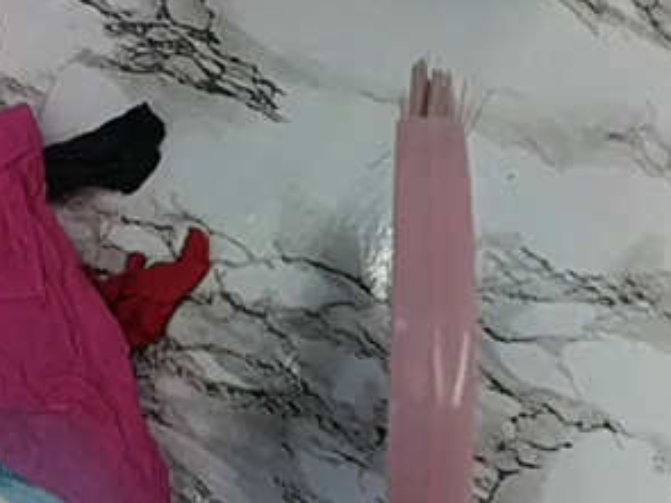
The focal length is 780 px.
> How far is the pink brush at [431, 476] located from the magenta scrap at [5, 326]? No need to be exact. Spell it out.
sixteen centimetres
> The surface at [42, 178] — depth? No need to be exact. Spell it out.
twenty-three centimetres
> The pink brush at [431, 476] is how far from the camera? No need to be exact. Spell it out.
eight centimetres
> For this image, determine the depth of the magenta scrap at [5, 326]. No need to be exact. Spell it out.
twenty-one centimetres
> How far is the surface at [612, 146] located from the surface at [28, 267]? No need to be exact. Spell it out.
twenty centimetres
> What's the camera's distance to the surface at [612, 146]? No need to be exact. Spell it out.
twenty-six centimetres
